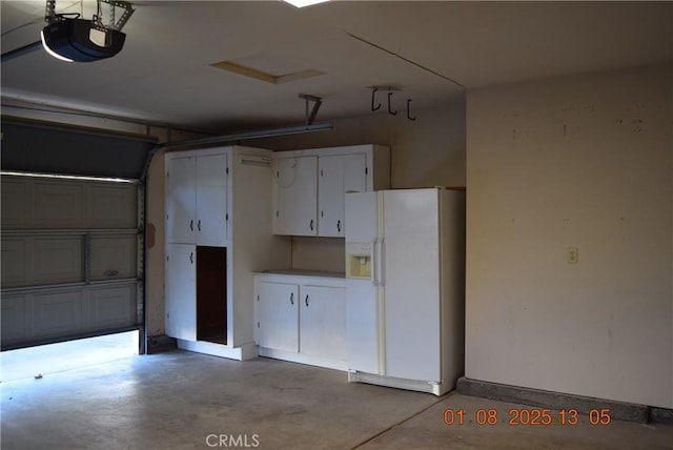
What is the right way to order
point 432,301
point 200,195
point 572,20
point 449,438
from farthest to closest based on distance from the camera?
point 200,195 → point 432,301 → point 449,438 → point 572,20

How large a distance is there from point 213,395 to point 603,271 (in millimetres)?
3264

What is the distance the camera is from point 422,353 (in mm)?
4832

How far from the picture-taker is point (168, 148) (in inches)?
265

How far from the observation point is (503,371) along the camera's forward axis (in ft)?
15.3

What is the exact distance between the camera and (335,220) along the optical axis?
19.6 feet

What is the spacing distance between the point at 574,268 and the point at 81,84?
13.8ft

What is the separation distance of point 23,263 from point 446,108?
4310 mm

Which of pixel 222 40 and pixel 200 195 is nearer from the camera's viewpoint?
pixel 222 40

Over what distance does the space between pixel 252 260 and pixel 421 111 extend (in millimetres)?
2388

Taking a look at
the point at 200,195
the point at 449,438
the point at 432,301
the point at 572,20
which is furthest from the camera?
the point at 200,195

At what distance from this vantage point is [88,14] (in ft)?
10.4

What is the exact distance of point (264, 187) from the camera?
6.39 m

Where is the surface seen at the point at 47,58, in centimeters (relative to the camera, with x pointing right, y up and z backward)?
(-199, 115, -395)

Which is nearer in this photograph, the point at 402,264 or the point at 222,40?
the point at 222,40

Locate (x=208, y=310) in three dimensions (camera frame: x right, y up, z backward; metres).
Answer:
(-1.53, -1.02, -6.85)

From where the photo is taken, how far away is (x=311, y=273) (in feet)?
20.0

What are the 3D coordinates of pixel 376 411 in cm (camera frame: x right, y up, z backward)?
(31, -144, -442)

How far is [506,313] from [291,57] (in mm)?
2615

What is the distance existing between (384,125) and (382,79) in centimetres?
154

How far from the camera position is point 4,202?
5.30m

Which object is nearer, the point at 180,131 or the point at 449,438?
the point at 449,438

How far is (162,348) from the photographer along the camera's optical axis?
6.64m
